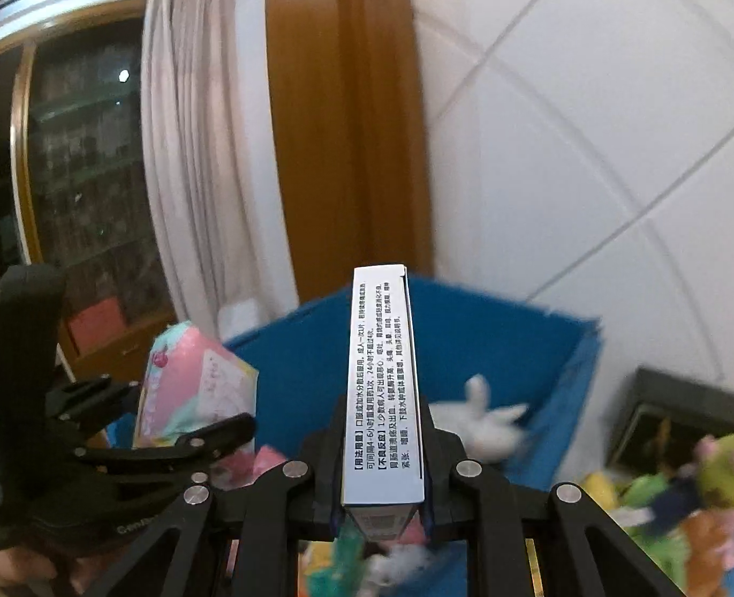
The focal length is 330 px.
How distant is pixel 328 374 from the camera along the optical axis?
1.723 ft

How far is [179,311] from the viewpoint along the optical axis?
4.399 feet

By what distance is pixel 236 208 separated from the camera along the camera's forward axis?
4.623ft

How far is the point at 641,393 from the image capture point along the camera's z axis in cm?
39.2

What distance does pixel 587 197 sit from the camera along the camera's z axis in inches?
19.31

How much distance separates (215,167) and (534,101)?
1334 mm

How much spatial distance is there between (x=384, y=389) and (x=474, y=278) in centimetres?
67.9

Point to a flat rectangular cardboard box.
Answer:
(384, 381)

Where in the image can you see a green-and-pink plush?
[726, 467]

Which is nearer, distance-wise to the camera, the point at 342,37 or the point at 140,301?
the point at 342,37

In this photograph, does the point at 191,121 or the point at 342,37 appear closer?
the point at 342,37

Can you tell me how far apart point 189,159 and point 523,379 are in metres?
1.472

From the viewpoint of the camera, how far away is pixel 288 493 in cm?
6.9

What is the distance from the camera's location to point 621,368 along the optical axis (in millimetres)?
523

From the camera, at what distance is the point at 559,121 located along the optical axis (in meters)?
0.472

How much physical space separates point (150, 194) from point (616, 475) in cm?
174.0

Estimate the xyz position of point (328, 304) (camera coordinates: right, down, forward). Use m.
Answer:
(-0.060, 0.009, 0.520)

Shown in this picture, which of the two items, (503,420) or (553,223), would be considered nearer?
(503,420)

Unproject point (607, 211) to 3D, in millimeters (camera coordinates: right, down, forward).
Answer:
(435, -166, 471)
